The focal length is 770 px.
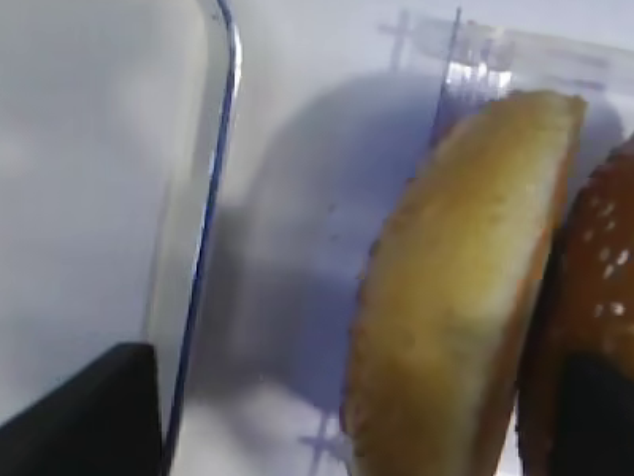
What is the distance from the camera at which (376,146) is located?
0.210 m

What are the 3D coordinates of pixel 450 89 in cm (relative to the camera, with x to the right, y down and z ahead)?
(3.6, -3.9, 20.4)

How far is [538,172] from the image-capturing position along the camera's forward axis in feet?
0.394

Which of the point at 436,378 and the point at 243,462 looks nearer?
the point at 436,378

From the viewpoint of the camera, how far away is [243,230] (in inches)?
8.72

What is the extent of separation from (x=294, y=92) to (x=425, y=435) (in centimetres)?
12.0

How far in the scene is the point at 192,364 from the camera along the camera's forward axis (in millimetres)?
231

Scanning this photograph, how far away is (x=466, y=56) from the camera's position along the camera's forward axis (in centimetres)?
20.1

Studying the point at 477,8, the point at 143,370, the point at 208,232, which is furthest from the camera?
the point at 208,232

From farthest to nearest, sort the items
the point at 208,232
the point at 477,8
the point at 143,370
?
the point at 208,232 → the point at 477,8 → the point at 143,370

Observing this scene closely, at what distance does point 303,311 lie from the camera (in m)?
0.222

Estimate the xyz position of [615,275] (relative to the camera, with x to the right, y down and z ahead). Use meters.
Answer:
(0.047, 0.006, 0.119)

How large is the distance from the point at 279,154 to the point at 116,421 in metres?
0.123

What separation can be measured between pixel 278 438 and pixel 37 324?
79 mm

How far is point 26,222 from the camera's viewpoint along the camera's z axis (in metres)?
0.234

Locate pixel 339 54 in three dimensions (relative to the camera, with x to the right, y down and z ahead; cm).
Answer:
(0.6, -4.9, 20.8)

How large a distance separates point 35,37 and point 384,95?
0.330ft

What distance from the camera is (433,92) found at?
205mm

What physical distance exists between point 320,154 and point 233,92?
0.096 ft

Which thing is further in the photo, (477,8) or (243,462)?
(243,462)

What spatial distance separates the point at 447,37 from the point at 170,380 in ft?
0.412

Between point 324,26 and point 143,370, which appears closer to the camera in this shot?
point 143,370

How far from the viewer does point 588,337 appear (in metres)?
0.120
